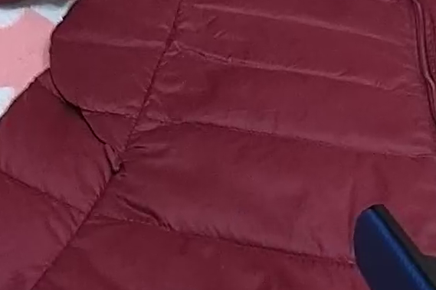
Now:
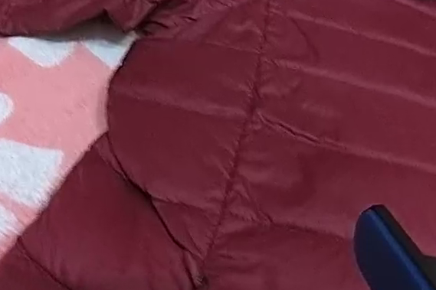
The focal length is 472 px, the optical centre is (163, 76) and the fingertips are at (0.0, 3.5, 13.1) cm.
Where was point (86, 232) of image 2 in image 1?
[27, 138]
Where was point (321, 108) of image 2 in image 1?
[232, 36]
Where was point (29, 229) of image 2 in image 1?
out of view
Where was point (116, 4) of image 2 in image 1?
out of view
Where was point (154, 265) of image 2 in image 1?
[81, 157]
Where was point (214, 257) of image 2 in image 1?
[131, 148]
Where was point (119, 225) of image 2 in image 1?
[54, 131]
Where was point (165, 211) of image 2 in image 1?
[92, 119]
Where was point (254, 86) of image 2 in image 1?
[173, 24]
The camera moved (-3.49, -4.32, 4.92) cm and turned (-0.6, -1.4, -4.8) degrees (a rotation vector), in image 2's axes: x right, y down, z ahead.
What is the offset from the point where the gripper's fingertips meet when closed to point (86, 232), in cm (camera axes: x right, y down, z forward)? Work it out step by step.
Same point in image 1: (27, 138)
Lens distortion: small
With the camera's turn undone = (27, 138) rotated by (0.6, 1.4, 4.8) degrees = (35, 122)
Disparity in y = 122 - 232 = -110 px
Pixels from centre = 122 - 76 = 46 px
Depth = (focal length * move down - pixels from centre * move ahead) / disparity = (472 * (-4.32) - 46 * 4.92) / (-110) = (-2039.04 - 226.32) / (-110) = -2265.36 / (-110) = 20.6 cm
Right of the camera ~ -3.6 cm
Down from the camera ~ 7.2 cm
From the fingertips = (right, down, depth) - fingertips = (-3.6, 7.2, 20.6) - (0.0, 3.5, 13.1) = (-3.6, 3.7, 7.5) cm
Would closing now pinch that exact spot? no
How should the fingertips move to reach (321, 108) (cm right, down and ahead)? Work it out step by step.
Same point in image 1: (232, 36)
Lens distortion: too large to triangulate
Estimated depth ~ 25.4 cm
Right of the camera ~ 8.9 cm
Down from the camera ~ 1.8 cm
From the fingertips = (right, down, depth) - fingertips = (8.9, 1.8, 25.4) - (0.0, 3.5, 13.1) = (8.9, -1.7, 12.3) cm
Would closing now pinch that exact spot? no
